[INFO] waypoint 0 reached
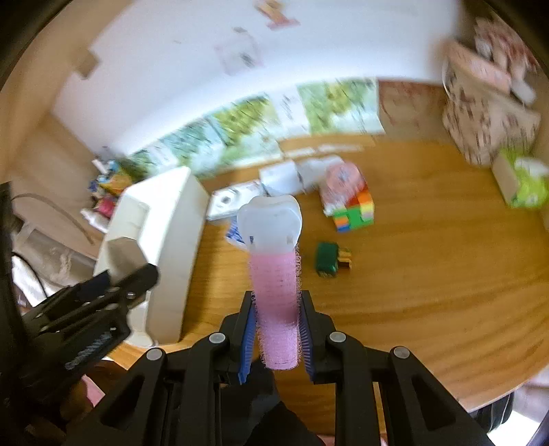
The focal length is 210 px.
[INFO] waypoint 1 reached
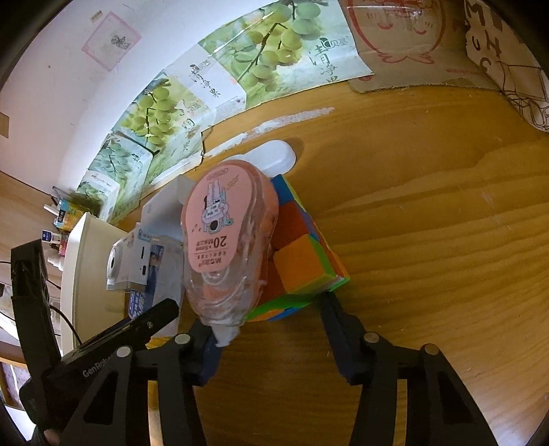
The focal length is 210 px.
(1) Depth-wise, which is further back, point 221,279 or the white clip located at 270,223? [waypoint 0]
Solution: point 221,279
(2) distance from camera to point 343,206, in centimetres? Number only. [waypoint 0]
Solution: 24.6
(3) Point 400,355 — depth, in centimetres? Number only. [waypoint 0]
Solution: 6.3
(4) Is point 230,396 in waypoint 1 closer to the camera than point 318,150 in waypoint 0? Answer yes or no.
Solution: Yes.
